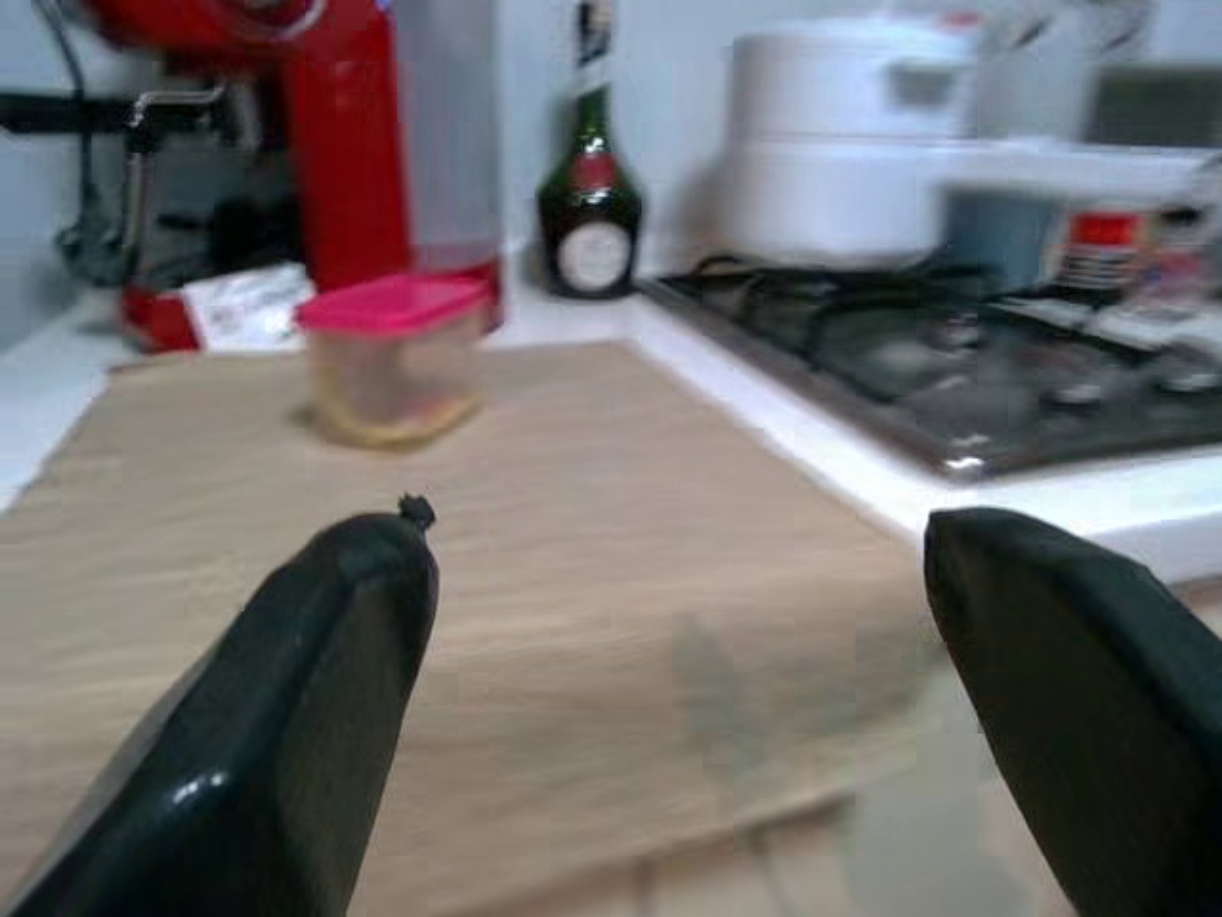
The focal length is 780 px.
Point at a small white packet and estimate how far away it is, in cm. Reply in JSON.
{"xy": [237, 300], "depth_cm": 50.6}
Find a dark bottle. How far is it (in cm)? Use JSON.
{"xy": [587, 180], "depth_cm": 65.5}
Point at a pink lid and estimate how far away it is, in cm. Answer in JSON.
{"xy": [394, 304], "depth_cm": 37.6}
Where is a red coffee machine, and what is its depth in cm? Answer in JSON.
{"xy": [304, 134], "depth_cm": 48.2}
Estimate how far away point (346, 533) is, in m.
0.082
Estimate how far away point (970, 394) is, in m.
0.425
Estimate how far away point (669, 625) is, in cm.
26.2
